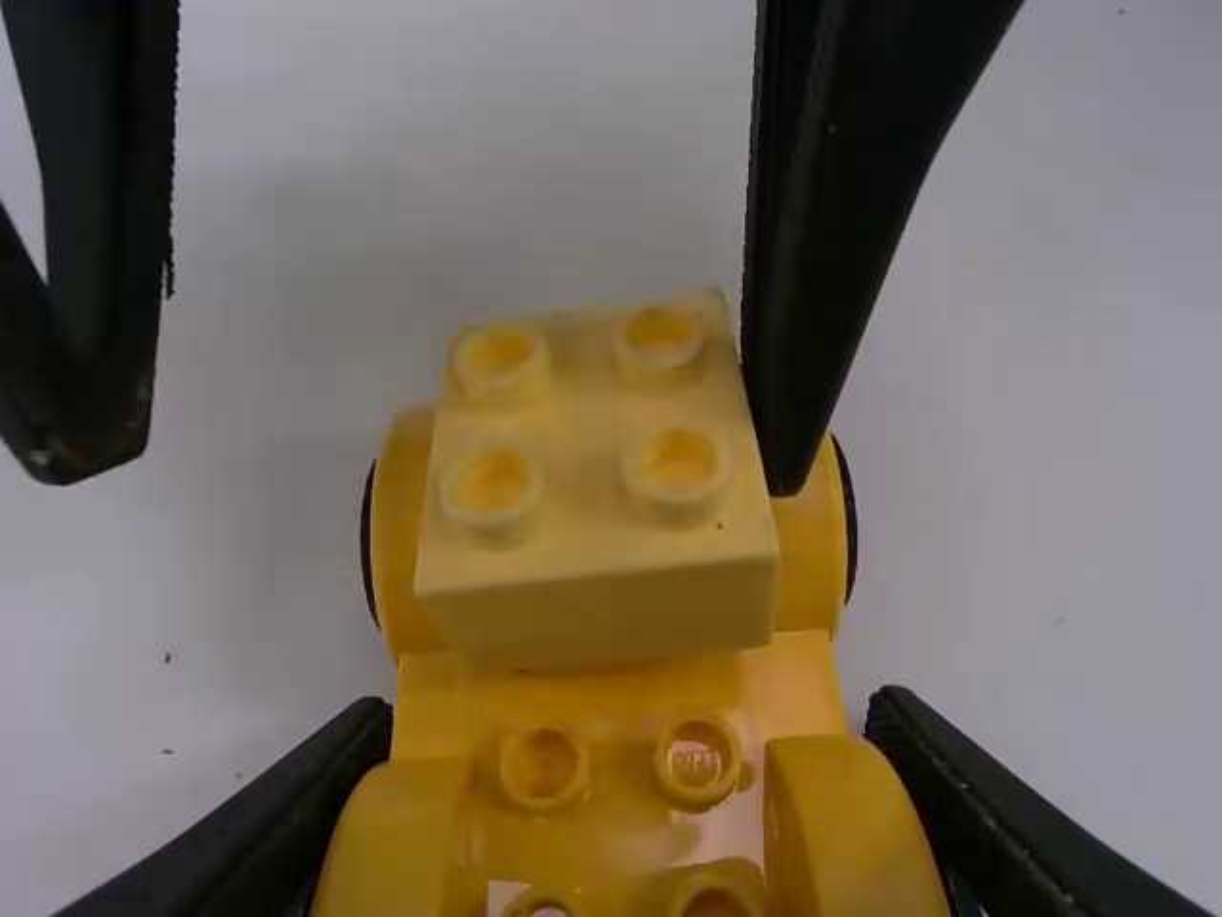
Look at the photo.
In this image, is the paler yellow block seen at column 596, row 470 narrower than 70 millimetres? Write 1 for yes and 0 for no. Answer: 1
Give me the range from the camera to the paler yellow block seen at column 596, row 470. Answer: That's 70 millimetres.
